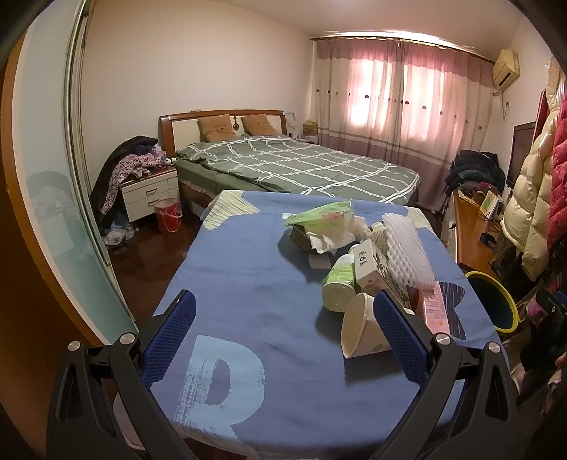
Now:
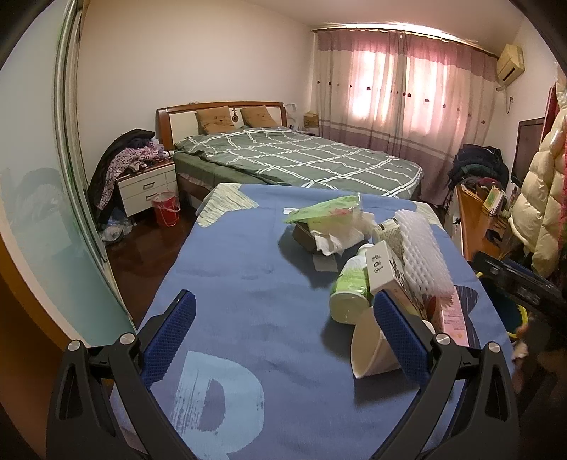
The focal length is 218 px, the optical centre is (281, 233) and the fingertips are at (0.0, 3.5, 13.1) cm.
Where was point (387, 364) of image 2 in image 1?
[372, 346]
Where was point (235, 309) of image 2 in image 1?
[239, 300]
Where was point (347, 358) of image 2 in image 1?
[338, 342]
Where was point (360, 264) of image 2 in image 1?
[349, 261]
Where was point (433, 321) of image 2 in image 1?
[417, 311]
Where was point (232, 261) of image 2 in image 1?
[236, 260]
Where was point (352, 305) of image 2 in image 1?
[341, 294]
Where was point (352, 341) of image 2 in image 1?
[342, 327]
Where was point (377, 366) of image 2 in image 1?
[363, 348]
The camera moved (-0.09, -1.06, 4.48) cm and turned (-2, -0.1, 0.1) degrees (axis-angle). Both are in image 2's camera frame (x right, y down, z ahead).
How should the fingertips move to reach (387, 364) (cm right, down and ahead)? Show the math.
Same point in image 1: (372, 346)
Lens distortion: too large to triangulate
Depth ≈ 17.6 cm
Right of the camera ≈ 11.1 cm
Down from the camera ≈ 13.7 cm
From the fingertips = (right, down, depth) - fingertips = (11.1, 13.7, 17.6) - (0.0, 3.5, 13.1) = (11.1, 10.2, 4.5) cm
Between the fingers? no
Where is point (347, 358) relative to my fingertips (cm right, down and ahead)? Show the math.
Same point in image 1: (338, 342)
Lens distortion: too large to triangulate
Depth ≈ 21.8 cm
Right of the camera ≈ 7.8 cm
Down from the camera ≈ 14.8 cm
From the fingertips = (right, down, depth) - fingertips = (7.8, 14.8, 21.8) - (0.0, 3.5, 13.1) = (7.8, 11.3, 8.7) cm
Between the fingers? no
